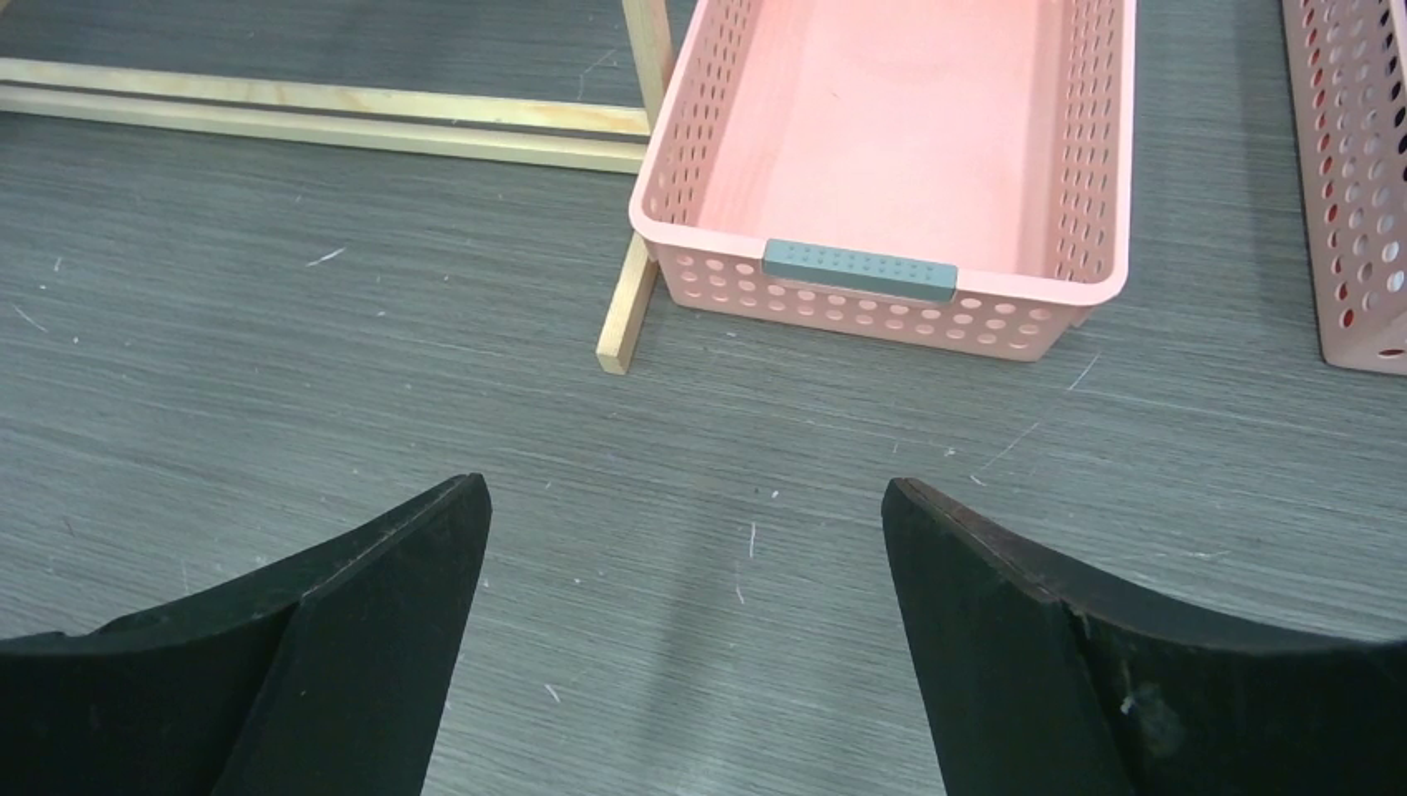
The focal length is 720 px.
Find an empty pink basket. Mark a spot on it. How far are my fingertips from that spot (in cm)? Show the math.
Where the fingertips would meet: pixel (680, 494), depth ≈ 14.9 cm
Empty pink basket: pixel (863, 315), depth ≈ 35.1 cm
Ahead = object depth − fingertip depth = 35.1 − 14.9 = 20.2 cm
Right of the fingertips ≈ 8.5 cm
Down from the fingertips ≈ -6.3 cm
Straight-line distance = √(ahead² + right² + down²) = √(20.2² + 8.5² + (-6.3)²) = 22.8 cm
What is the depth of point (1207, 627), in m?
0.070
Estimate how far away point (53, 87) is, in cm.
47.9
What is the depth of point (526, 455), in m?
0.371
